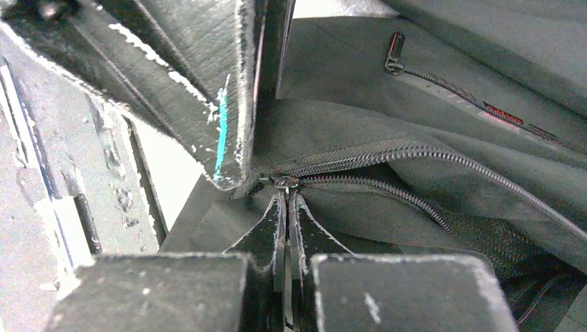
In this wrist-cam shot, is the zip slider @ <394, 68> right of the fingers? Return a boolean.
true
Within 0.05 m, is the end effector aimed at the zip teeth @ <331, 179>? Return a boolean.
true
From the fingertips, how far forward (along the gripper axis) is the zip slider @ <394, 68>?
0.105 m
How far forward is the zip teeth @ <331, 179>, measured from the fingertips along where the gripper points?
0.012 m
